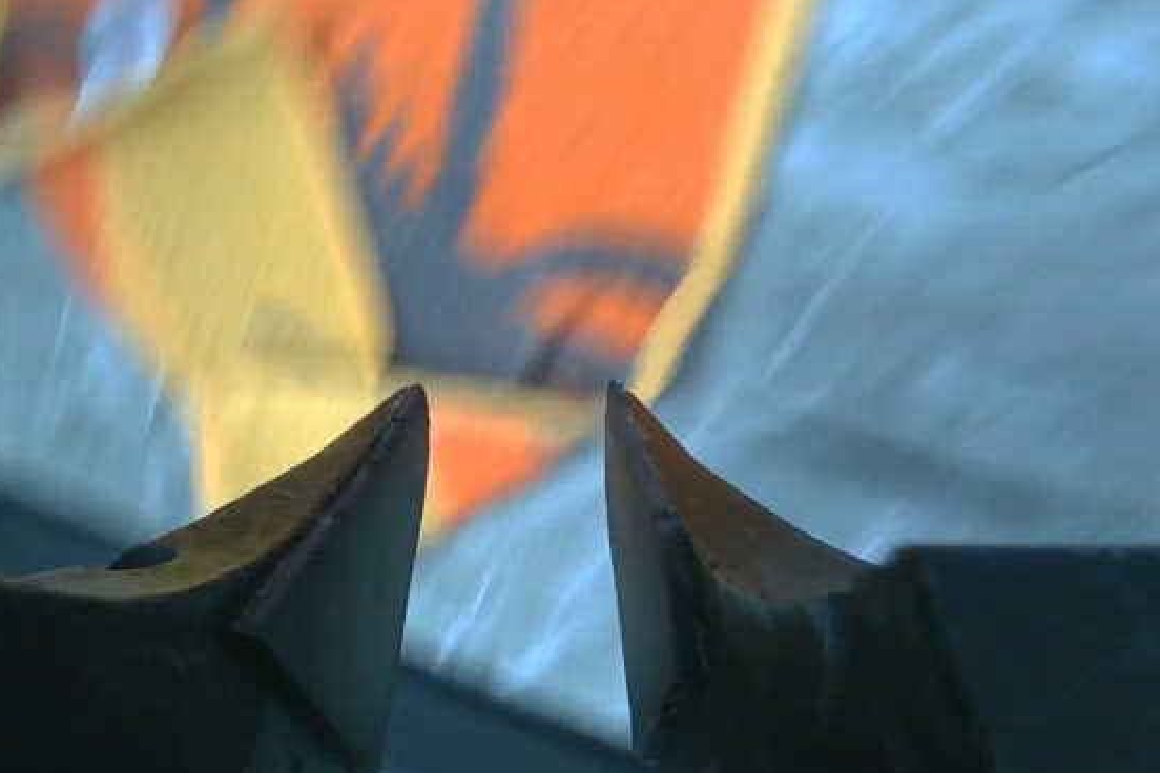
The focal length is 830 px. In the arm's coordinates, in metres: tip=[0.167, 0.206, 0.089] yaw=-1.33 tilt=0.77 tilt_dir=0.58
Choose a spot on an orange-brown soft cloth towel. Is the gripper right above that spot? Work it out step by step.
Orange-brown soft cloth towel: at (433, 122)
Spot straight below the gripper: (616, 331)
Error right in the image ≈ -0.052 m
Error up in the image ≈ 0.057 m
Image right, in the arm's axes = (cos(yaw), sin(yaw)) = (cos(-1.33), sin(-1.33)) = (0.238, -0.971)
Image up, in the arm's axes = (-sin(yaw), cos(yaw)) = (0.971, 0.238)
Move = error right × image right + error up × image up = -0.052 × (0.238, -0.971) + 0.057 × (0.971, 0.238) = (0.043, 0.064) m
New position = tip + move = (0.167, 0.206) + (0.043, 0.064) = (0.210, 0.270) m
Length of the move = √(0.043² + 0.064²) = 0.077 m
Lined up (within 0.02 m)? 0.077 ≥ 0.02, so no
